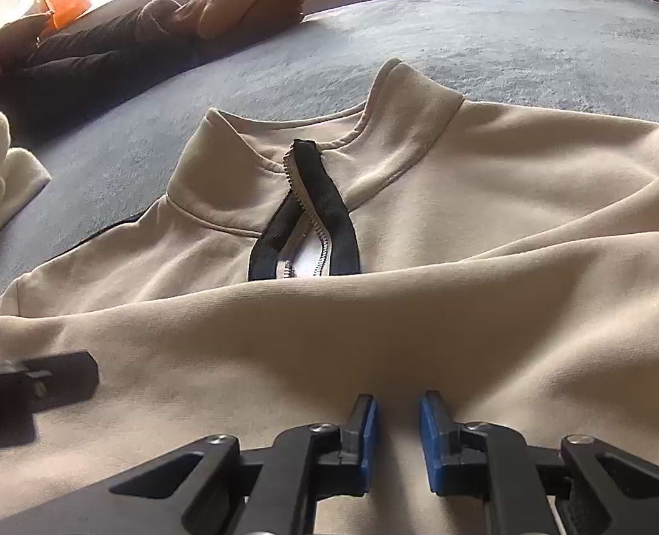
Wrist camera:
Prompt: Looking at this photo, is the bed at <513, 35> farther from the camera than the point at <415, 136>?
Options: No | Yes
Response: Yes

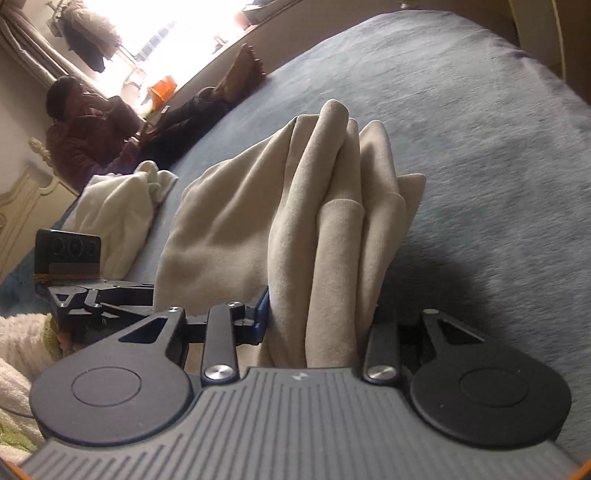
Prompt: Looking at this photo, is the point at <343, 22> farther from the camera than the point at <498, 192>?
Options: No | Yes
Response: Yes

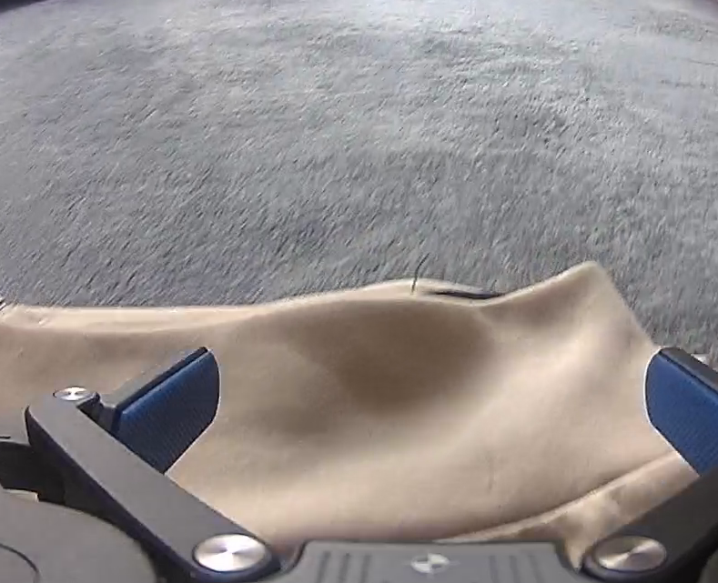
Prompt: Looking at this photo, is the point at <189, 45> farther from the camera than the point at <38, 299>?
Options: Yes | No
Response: Yes

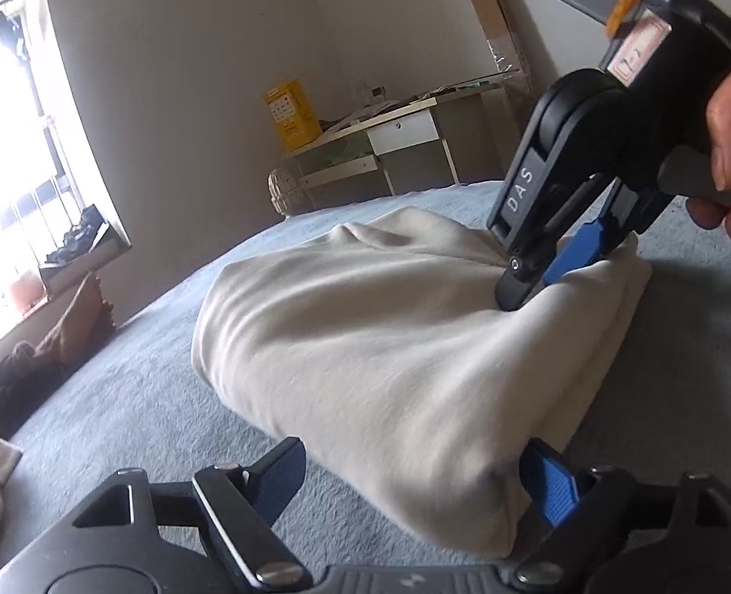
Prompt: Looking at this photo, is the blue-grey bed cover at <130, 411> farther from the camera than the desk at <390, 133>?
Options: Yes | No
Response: No

